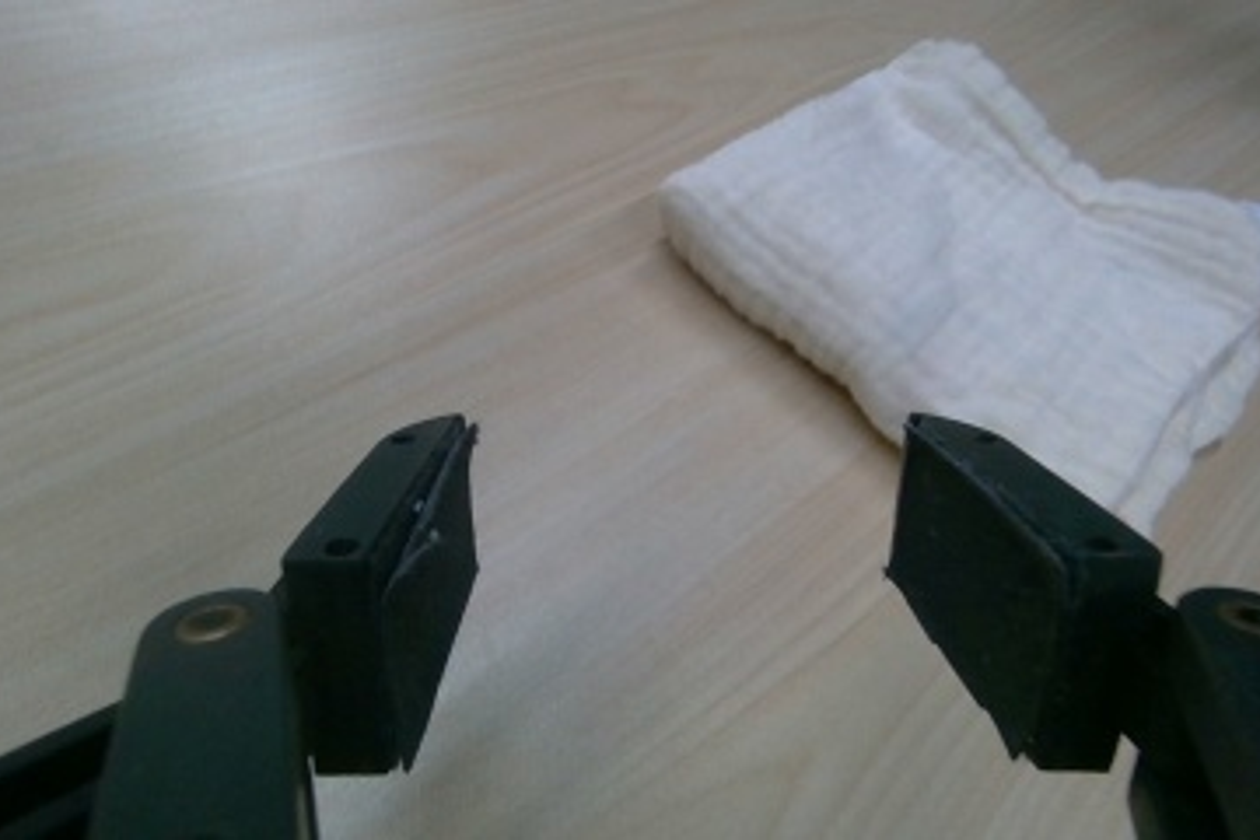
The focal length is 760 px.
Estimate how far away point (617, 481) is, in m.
0.17
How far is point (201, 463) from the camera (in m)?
0.15
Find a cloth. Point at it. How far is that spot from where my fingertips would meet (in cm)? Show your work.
Where the fingertips would meet: pixel (677, 470), depth ≈ 11.4 cm
Cloth: pixel (1027, 299), depth ≈ 21.4 cm
Forward = object depth - fingertip depth = 21.4 - 11.4 = 10.0 cm
Right of the fingertips ≈ 10.8 cm
Down from the fingertips ≈ -4.2 cm
Distance = √(forward² + right² + down²) = √(10.0² + 10.8² + (-4.2)²) = 15.3 cm
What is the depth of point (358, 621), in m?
0.07
